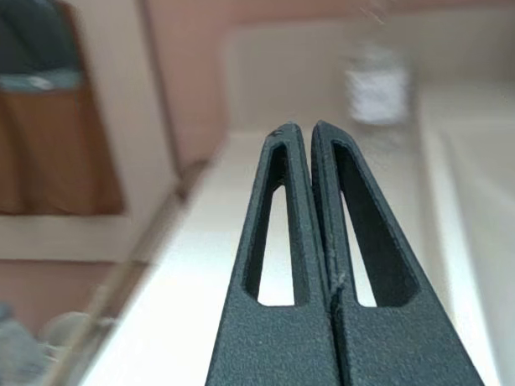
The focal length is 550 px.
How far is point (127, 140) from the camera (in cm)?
71.9
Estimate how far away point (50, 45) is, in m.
0.635
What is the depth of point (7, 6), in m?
0.619
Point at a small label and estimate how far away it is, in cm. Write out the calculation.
Position in the image: (378, 89)
Endpoints: (348, 99), (408, 96)
Size in the image = sqrt((408 - 348)^2 + (99 - 96)^2) = 60 px
Physical size: about 6.1 cm
Depth = focal length * physical size / size in the image = 550 * 6.1 / 60 = 55.9 cm
